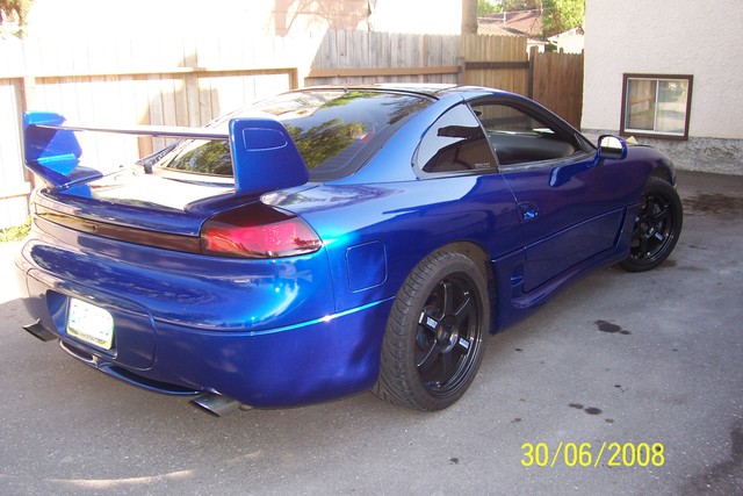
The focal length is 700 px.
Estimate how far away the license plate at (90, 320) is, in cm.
260.1
